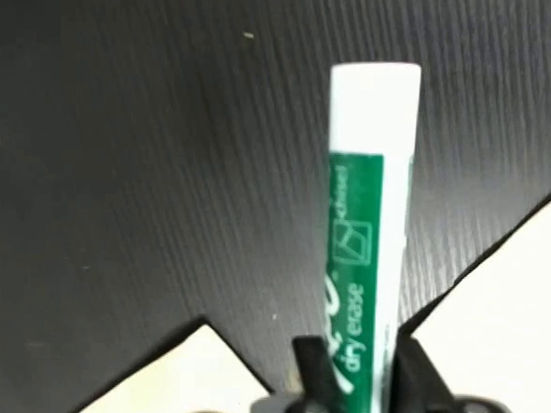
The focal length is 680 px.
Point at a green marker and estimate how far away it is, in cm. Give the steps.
Pixel: (367, 249)
Edge pixels: (327, 243), (405, 249)
Size in the image = sqrt((405 - 327)**2 + (249 - 243)**2) = 78 px
Real size ~ 1.6 cm
Distance from the camera = focal length * real size / size in the image = 680 * 1.6 / 78 = 13.9 cm
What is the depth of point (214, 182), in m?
0.267
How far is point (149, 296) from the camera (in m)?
0.290
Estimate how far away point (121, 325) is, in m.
0.296
